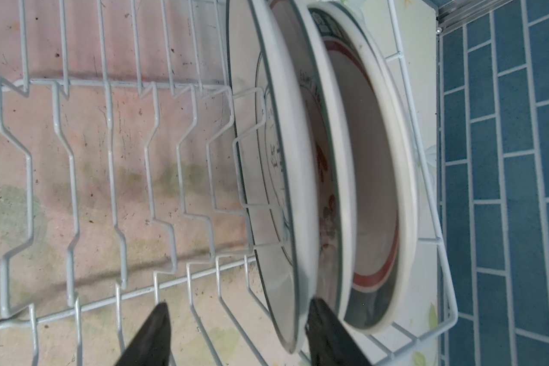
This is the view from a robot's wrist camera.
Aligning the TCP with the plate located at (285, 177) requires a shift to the right.
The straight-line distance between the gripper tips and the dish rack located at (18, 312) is 7.4 inches.
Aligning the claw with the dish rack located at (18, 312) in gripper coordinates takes 5.8 inches left and 3.7 inches down.
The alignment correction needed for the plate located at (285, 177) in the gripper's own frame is 0.8 inches right and 1.2 inches up.
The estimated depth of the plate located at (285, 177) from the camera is 4.3 inches.
